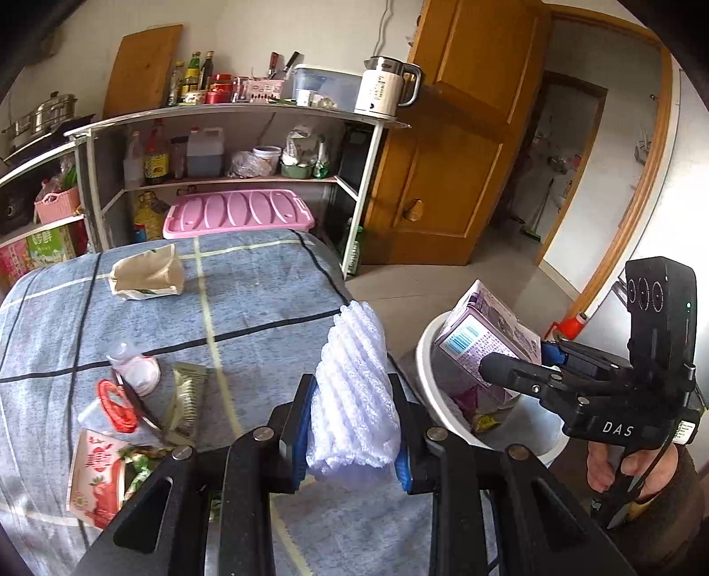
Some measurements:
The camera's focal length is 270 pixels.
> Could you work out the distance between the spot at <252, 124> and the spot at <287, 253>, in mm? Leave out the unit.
1027
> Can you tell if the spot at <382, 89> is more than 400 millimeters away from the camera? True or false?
True
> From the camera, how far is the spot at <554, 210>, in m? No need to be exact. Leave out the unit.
2.82
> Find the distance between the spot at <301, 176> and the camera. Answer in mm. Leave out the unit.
1127
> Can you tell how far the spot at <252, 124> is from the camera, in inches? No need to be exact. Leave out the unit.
41
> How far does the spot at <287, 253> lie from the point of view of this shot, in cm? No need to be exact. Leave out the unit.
38
